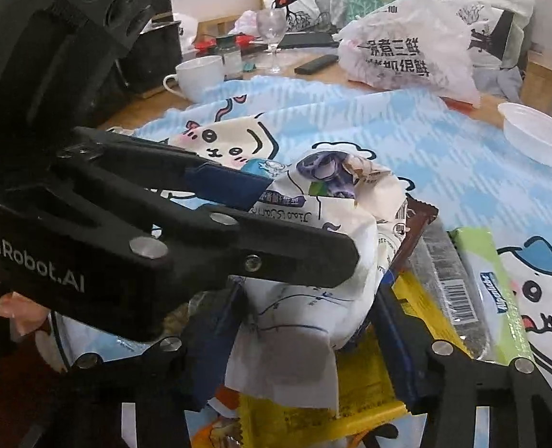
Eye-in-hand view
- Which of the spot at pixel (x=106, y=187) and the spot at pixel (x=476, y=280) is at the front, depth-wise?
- The spot at pixel (x=106, y=187)
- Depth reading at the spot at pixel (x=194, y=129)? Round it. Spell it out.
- Thirty-three centimetres
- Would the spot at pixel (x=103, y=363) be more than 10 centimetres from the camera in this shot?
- No
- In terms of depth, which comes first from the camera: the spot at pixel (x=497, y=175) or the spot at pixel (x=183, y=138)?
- The spot at pixel (x=497, y=175)
